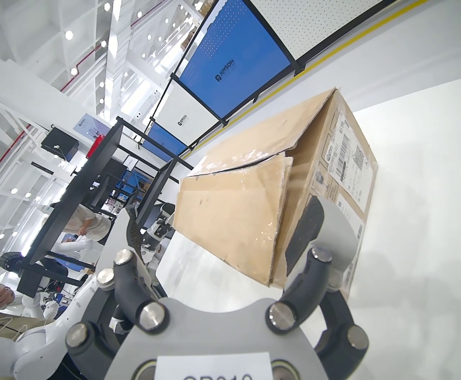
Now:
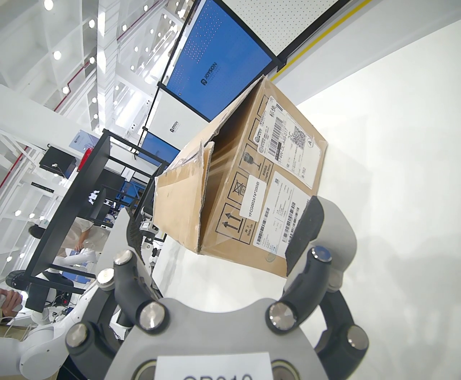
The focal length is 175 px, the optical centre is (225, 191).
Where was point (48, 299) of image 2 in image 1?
[41, 285]
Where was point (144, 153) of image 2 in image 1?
[154, 144]
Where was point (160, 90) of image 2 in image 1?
[173, 81]
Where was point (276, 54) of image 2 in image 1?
[295, 58]
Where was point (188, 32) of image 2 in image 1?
[207, 26]
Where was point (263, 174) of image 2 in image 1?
[330, 196]
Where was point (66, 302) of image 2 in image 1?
[59, 288]
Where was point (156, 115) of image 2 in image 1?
[165, 106]
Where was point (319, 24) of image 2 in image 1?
[342, 33]
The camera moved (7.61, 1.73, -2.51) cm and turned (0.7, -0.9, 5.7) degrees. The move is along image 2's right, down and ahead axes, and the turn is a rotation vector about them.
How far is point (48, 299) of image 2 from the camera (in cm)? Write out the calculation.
In image 1: (41, 285)
Lens distortion: too large to triangulate
Estimated depth ≈ 111.9 cm
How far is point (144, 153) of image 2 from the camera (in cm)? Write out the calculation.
In image 1: (154, 144)
Lens distortion: small
With the camera's turn undone = (154, 144) rotated by (-0.7, 0.9, -5.7) degrees = (153, 154)
Parallax in x = 153 − 144 = 9 px, too small to triangulate
Estimated depth ≈ 100.4 cm
